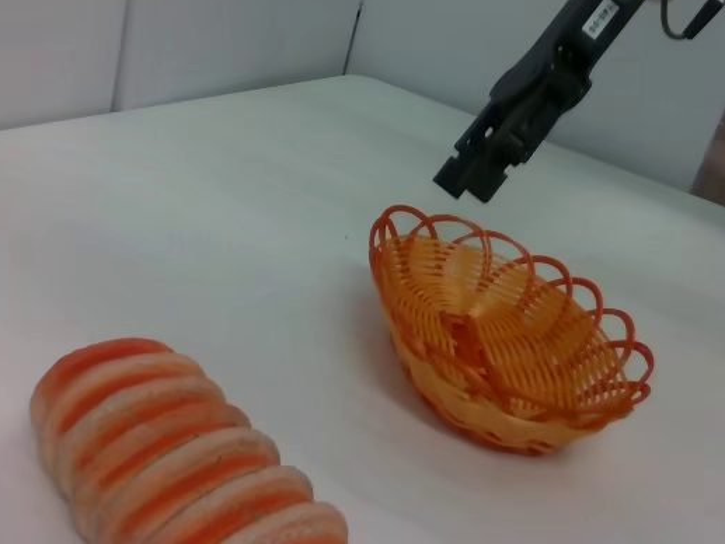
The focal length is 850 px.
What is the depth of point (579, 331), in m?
0.393
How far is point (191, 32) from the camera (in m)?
0.653
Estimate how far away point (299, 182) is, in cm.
57.7
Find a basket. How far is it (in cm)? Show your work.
Pixel: (520, 368)
Edges: (376, 282), (633, 407)
Apparent size = sqrt((633 - 376)**2 + (407 - 282)**2) = 286 px
Physical size ~ 12.2 cm
Depth = focal length * physical size / apparent size = 850 * 12.2 / 286 = 36.3 cm
